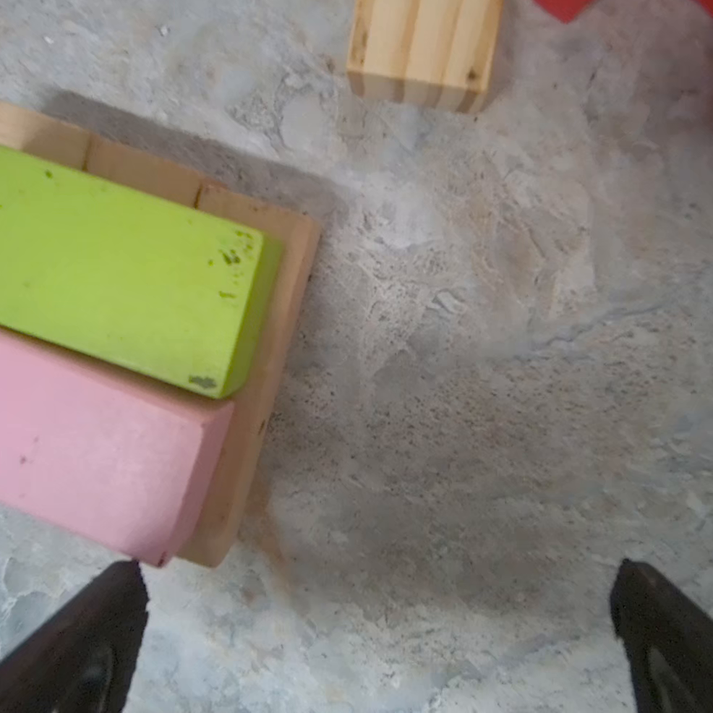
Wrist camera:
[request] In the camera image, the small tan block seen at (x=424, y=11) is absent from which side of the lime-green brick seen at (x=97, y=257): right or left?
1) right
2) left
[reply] 2
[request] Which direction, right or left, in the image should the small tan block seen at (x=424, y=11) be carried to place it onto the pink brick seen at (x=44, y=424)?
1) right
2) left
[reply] 2
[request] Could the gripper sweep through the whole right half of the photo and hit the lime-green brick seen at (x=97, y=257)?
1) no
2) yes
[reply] 1
